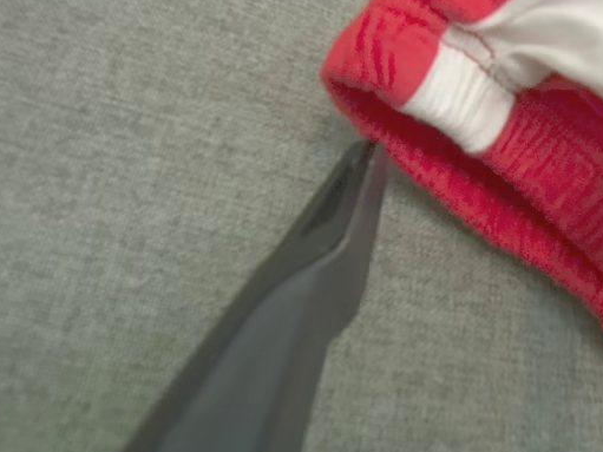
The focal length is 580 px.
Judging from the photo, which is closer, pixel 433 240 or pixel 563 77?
pixel 563 77

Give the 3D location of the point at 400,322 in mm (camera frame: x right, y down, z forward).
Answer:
(18, 18, 109)

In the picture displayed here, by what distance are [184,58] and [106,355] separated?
5.3 cm

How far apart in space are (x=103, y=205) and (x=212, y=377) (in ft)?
0.149

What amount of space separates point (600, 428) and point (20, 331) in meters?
0.101

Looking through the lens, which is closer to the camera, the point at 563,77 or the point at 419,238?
the point at 563,77

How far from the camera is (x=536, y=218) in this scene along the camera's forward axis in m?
0.109

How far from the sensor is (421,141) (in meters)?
0.108

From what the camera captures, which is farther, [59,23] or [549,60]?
[59,23]

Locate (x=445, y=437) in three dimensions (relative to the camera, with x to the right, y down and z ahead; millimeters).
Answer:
(25, 37, 105)

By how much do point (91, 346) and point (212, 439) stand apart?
0.129ft

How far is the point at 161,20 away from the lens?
11.8 centimetres

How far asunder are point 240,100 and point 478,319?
62mm

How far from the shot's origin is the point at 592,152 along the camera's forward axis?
9.7 centimetres

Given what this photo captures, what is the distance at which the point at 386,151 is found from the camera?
103 millimetres

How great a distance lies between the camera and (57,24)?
115 mm

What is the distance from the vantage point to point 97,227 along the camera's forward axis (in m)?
0.106

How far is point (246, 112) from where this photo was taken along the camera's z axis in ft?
0.380

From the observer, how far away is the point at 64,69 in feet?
0.368

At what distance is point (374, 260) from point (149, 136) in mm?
45

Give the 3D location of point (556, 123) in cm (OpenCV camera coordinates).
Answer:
(4.5, -1.8, 9.7)
